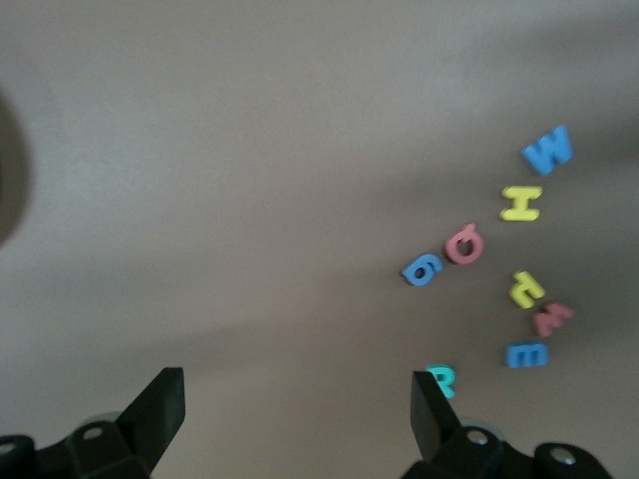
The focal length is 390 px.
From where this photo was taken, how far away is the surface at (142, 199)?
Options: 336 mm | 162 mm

336 mm

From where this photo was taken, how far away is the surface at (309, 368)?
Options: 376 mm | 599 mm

376 mm

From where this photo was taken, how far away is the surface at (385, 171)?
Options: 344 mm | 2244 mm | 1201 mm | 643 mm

344 mm

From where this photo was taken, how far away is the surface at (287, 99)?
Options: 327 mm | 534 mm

327 mm

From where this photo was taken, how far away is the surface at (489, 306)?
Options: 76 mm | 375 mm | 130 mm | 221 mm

375 mm

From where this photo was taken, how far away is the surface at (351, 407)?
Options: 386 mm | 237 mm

386 mm

